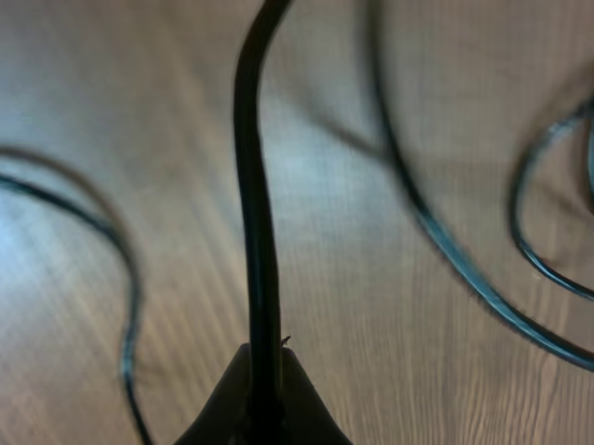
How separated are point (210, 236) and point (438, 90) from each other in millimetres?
108

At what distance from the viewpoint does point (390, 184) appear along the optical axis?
0.575ft

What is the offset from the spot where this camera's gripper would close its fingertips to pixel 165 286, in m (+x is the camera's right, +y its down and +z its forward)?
(-0.050, -0.007, 0.074)

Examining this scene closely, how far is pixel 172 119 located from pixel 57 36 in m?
0.043

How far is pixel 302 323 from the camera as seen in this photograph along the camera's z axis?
197mm

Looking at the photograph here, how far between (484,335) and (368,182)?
0.126 metres

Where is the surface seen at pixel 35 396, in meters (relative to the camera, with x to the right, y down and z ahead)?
(-0.121, 0.081, 0.177)

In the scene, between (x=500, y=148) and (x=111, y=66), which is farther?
(x=500, y=148)

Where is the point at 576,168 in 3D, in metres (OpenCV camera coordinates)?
(0.131, -0.025, 0.196)

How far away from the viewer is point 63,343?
16.9 cm

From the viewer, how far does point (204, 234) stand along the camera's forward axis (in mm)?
163

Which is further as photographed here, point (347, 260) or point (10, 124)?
point (347, 260)

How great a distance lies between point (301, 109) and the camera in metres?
0.151

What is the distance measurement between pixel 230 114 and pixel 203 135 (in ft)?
0.041

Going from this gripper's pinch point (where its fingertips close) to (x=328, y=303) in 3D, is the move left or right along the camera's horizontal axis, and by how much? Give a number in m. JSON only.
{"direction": "right", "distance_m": 0.022}

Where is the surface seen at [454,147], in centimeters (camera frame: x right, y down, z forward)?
(6.7, -3.2, 17.5)

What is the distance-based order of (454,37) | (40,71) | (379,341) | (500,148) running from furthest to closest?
(379,341) → (500,148) → (454,37) → (40,71)

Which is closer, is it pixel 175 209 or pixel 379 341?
pixel 175 209

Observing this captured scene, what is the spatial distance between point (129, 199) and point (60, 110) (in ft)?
0.126

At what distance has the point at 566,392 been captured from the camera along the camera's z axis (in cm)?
27.8

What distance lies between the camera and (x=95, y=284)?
0.161 meters

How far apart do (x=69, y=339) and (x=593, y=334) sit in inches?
11.62

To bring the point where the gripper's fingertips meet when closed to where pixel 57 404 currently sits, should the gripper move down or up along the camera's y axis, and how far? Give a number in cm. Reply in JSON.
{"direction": "down", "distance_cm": 5.3}

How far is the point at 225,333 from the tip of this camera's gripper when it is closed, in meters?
0.098

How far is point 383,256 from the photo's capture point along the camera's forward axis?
0.627 feet

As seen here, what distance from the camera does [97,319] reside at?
0.168 m

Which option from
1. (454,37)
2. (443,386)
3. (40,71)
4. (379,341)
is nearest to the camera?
(40,71)
